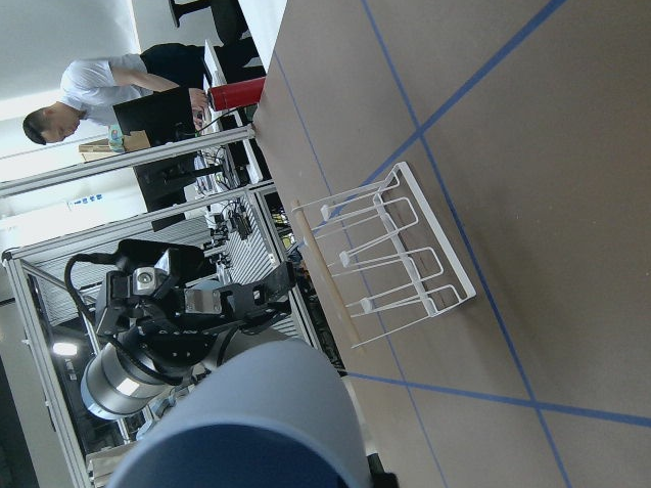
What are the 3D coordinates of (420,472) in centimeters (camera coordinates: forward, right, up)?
(109.5, 22.1, -52.9)

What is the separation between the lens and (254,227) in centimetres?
206.5

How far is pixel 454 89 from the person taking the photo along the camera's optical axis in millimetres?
567

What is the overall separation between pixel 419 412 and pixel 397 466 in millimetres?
342

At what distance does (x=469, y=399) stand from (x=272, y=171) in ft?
2.935

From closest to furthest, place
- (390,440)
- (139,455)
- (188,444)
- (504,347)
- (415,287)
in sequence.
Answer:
(139,455)
(188,444)
(504,347)
(415,287)
(390,440)

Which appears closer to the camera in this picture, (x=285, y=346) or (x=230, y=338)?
(x=285, y=346)

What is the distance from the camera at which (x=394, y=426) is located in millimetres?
1153

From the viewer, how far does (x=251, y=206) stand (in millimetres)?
2019

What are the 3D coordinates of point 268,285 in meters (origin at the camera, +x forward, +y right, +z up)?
(0.408, -0.050, -0.036)

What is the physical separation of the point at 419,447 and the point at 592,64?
0.889 meters

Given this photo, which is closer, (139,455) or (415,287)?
(139,455)

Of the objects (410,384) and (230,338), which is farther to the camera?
(410,384)

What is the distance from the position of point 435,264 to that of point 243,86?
82.4cm

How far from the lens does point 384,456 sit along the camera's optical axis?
1316 millimetres

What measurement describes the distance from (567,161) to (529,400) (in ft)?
1.111

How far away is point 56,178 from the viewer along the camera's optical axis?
1214 mm

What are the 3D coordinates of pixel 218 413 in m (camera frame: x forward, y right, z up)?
(0.130, -0.030, -0.047)

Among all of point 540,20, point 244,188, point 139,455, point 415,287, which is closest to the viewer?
point 139,455

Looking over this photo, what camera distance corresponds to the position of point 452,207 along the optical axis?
649 millimetres

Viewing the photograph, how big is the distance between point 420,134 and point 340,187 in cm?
33.9

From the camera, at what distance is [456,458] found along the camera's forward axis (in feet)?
2.930

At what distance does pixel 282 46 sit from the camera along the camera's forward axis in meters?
1.029
